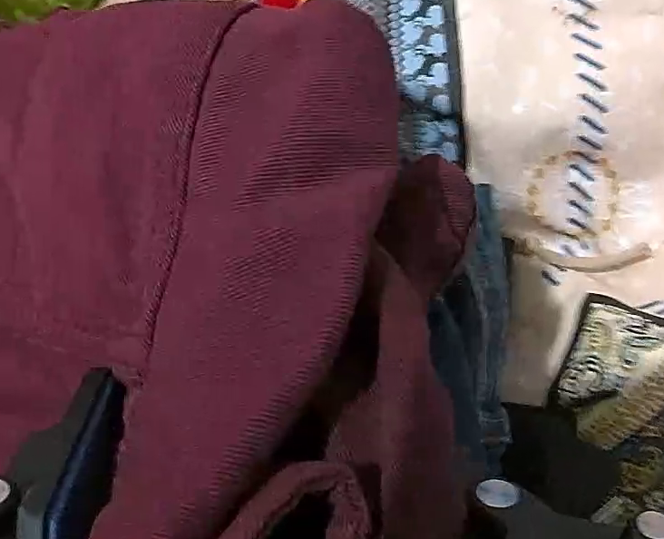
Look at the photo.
* **straight-line distance the point at x=431, y=115 to the point at x=588, y=28 (m):** 0.076
* **the point at x=600, y=513 ↔ the point at x=620, y=339 distance (m):** 0.059
* **d(the point at x=660, y=206, the point at x=533, y=11) (m):** 0.089
* **measured depth of the point at x=660, y=206 (m):** 0.185
* **the point at x=620, y=339 camera range (m):** 0.173
